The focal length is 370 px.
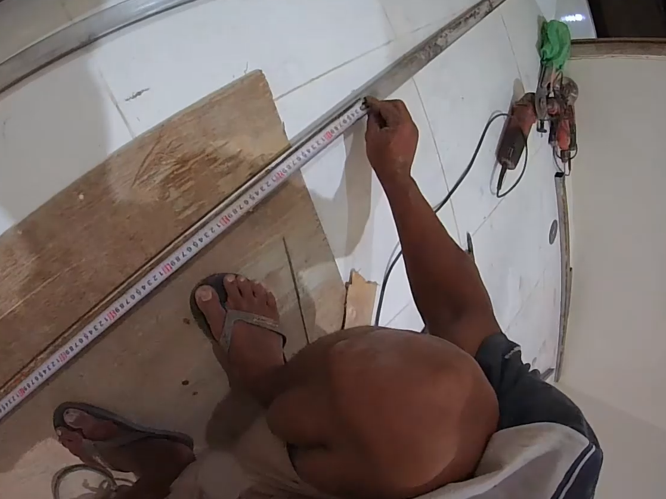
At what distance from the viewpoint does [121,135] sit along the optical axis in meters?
0.390

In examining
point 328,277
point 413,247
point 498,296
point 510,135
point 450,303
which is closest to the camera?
point 450,303

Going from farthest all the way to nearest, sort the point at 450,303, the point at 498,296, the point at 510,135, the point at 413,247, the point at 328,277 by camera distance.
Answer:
the point at 498,296, the point at 510,135, the point at 328,277, the point at 413,247, the point at 450,303

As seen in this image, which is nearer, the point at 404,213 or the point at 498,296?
the point at 404,213

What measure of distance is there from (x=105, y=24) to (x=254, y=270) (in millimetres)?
411

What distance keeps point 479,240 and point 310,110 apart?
0.592 metres

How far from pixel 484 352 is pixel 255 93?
426mm

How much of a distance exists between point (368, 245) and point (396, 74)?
31.8cm

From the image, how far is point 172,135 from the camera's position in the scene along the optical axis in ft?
1.371

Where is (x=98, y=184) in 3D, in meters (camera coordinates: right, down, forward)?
(-0.284, -0.076, 0.377)

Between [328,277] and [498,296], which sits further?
[498,296]

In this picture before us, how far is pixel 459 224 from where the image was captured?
839mm

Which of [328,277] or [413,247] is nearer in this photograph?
[413,247]

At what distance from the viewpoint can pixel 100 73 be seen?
1.141 ft

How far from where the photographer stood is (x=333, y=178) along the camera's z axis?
588mm

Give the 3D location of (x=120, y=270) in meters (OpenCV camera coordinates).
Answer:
(-0.274, 0.032, 0.421)

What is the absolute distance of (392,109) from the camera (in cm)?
52.4

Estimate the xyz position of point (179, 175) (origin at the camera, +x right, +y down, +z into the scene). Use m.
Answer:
(-0.198, -0.095, 0.441)

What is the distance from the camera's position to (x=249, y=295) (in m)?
0.513

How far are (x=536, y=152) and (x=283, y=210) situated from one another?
94.5 centimetres

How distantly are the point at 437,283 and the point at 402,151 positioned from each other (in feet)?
0.655

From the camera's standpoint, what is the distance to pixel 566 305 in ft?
5.303

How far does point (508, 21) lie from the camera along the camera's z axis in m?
0.842
